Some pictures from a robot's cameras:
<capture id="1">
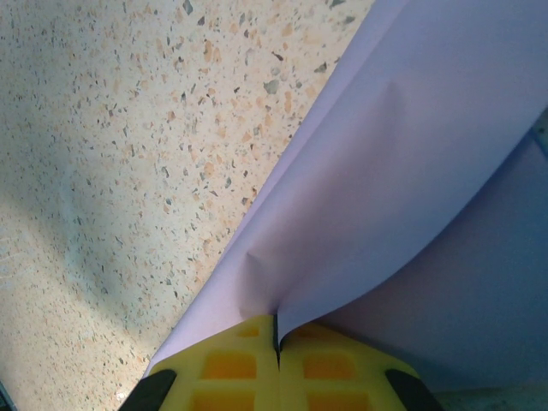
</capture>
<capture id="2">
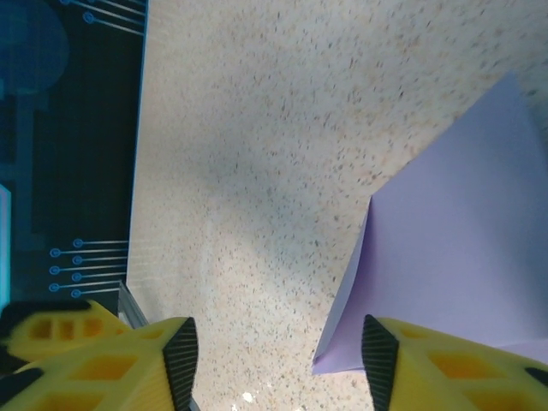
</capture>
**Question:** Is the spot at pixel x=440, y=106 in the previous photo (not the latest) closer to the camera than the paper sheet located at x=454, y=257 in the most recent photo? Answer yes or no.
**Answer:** Yes

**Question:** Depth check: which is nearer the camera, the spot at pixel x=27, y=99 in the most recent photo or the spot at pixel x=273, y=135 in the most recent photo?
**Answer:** The spot at pixel x=273, y=135 in the most recent photo

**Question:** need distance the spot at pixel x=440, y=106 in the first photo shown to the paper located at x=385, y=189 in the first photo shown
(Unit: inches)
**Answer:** 0.7 inches

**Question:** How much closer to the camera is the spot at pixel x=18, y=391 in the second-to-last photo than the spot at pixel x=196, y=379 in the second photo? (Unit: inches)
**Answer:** 3.1 inches

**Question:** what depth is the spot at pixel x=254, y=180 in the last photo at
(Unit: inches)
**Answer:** 12.5 inches

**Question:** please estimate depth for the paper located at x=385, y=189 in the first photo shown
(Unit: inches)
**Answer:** 2.8 inches

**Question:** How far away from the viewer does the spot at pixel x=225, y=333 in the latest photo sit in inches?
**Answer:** 14.0 inches

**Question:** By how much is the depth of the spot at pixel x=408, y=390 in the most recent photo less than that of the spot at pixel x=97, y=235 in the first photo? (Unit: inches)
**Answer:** 3.8 inches

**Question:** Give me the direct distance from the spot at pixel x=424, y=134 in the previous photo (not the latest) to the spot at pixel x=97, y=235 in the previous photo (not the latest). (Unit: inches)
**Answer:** 6.0 inches

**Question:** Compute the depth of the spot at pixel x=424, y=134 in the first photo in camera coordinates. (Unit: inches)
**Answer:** 2.5 inches

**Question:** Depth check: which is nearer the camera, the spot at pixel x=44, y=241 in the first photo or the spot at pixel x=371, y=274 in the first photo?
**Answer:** The spot at pixel x=371, y=274 in the first photo

